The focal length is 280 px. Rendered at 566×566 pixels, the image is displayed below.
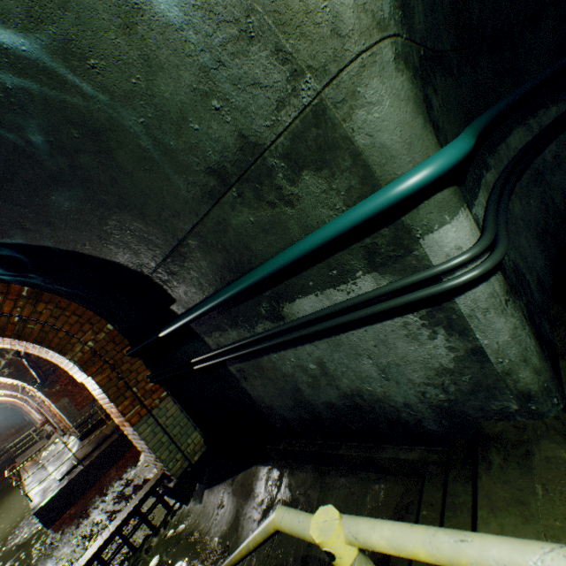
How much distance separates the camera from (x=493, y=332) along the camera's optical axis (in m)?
1.61

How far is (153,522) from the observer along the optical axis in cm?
461

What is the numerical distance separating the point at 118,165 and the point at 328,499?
11.4ft

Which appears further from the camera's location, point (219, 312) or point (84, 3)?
point (219, 312)

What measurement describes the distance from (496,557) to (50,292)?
5107mm

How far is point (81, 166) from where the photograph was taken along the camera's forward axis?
6.79 ft

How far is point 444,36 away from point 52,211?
3529mm

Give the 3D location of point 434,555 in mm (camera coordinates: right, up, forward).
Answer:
(234, -421, 437)

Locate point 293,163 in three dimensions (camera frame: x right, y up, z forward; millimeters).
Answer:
(59, 700, 1652)

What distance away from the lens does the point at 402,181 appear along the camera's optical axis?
4.52 ft

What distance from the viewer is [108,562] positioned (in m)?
3.80

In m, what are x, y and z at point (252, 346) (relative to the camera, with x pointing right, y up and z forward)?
(-0.29, -0.60, 2.68)

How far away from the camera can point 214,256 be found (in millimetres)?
2434

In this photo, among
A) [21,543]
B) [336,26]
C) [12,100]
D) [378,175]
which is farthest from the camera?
[21,543]

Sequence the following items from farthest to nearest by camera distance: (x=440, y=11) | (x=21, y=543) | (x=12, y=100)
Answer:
(x=21, y=543) > (x=440, y=11) > (x=12, y=100)

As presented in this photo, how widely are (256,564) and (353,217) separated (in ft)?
11.7

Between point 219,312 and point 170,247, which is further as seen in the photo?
point 219,312

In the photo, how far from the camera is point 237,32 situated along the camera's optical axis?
1.30 m

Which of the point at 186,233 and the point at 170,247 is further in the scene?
the point at 170,247

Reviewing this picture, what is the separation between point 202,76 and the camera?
147 centimetres

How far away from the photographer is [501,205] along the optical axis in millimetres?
2020

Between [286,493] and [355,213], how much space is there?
3.24 metres

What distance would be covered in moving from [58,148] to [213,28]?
1.40 m
